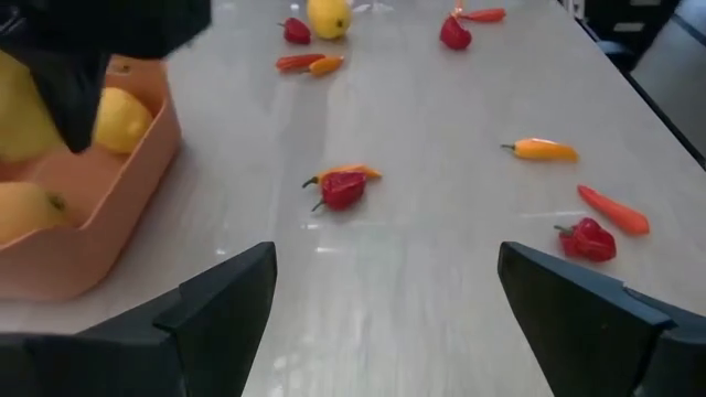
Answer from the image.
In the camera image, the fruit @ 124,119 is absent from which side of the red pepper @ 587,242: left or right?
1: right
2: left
1
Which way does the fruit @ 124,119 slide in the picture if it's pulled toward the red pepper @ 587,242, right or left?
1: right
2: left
1
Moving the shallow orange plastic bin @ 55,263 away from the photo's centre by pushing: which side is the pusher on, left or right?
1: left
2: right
2
